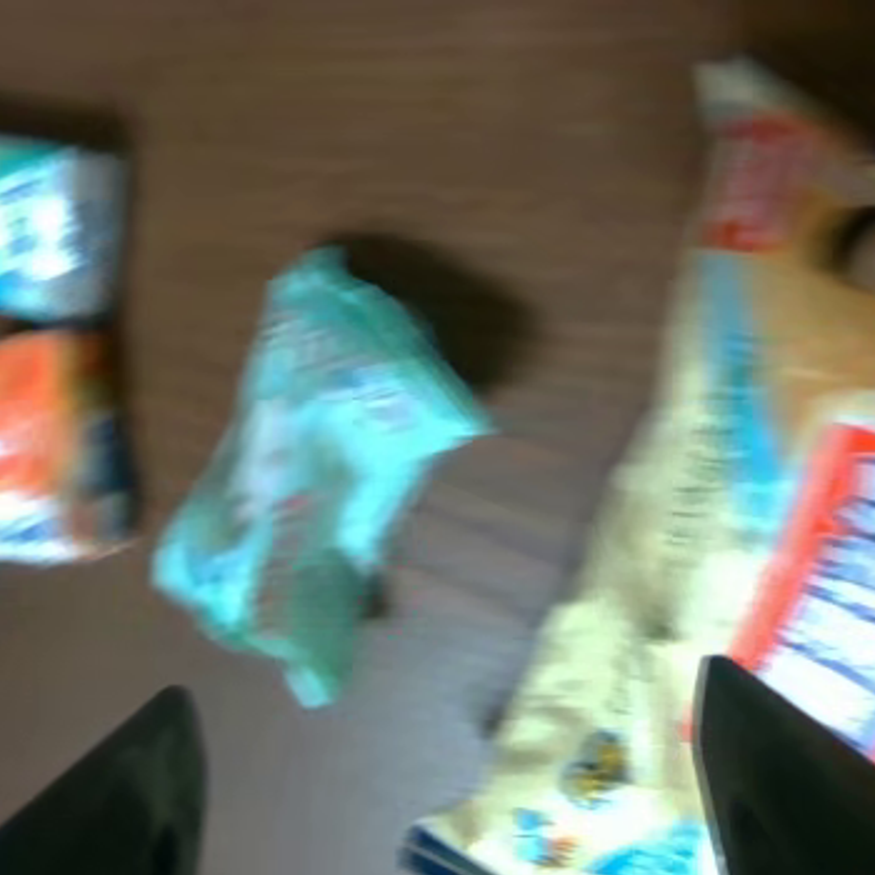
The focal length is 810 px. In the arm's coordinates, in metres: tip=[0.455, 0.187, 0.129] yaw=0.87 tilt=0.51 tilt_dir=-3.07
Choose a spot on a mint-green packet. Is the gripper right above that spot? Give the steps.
Mint-green packet: at (358, 408)
Where the gripper would land: (607, 542)
Gap right in the picture ≈ -0.058 m
Gap up in the picture ≈ 0.036 m
Picture right, in the arm's axes = (cos(yaw), sin(yaw)) = (cos(0.87), sin(0.87)) = (0.645, 0.764)
Picture up, in the arm's axes = (-sin(yaw), cos(yaw)) = (-0.764, 0.645)
Move = gap right × picture right + gap up × picture up = -0.058 × (0.645, 0.764) + 0.036 × (-0.764, 0.645) = (-0.065, -0.021) m
Goal = tip + move = (0.455, 0.187) + (-0.065, -0.021) = (0.390, 0.166) m
Length of the move = √((-0.065)² + (-0.021)²) = 0.068 m
Lined up (within 0.02 m)? 0.068 ≥ 0.02, so no
